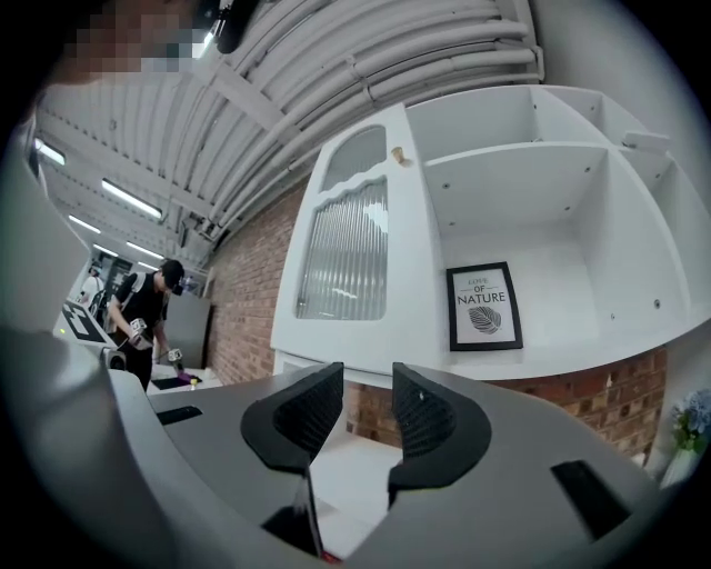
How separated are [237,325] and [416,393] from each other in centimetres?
148.4

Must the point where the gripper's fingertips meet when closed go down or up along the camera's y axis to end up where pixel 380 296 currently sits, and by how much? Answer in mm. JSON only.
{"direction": "up", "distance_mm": 34}

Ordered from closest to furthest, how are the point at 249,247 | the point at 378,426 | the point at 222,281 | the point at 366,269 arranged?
the point at 366,269
the point at 378,426
the point at 249,247
the point at 222,281

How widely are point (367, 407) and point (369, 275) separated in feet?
1.55

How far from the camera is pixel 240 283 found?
130.6 centimetres

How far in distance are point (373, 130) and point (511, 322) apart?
567mm

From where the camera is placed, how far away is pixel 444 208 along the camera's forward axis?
13.12 inches

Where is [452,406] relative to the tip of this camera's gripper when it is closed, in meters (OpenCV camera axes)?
(0.049, 0.005, -0.046)

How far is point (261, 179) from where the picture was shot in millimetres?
1244

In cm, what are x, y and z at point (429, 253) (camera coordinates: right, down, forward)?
(7.6, -3.0, 18.0)

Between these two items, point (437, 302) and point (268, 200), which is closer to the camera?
point (437, 302)

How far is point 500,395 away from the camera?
2.41 inches

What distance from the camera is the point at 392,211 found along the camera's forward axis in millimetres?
229

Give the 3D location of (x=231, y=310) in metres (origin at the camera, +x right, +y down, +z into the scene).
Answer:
(-1.170, 0.270, 1.271)

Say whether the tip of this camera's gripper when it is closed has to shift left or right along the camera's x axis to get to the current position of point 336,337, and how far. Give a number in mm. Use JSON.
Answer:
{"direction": "left", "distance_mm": 28}

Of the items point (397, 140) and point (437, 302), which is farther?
point (397, 140)

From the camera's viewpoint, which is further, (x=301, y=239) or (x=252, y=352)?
(x=252, y=352)

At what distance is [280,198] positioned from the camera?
1.42 meters

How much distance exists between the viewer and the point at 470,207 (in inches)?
12.36

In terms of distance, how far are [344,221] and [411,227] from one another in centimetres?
13.4

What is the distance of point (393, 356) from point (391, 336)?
0.071 ft

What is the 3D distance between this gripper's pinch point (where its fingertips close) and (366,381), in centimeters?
11.6

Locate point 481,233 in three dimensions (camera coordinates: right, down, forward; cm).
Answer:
(31.5, -12.3, 37.7)

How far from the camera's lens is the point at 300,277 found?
305mm

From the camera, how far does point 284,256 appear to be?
0.99 meters

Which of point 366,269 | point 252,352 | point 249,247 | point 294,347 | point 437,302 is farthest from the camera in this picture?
point 249,247

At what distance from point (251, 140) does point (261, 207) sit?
0.72 m
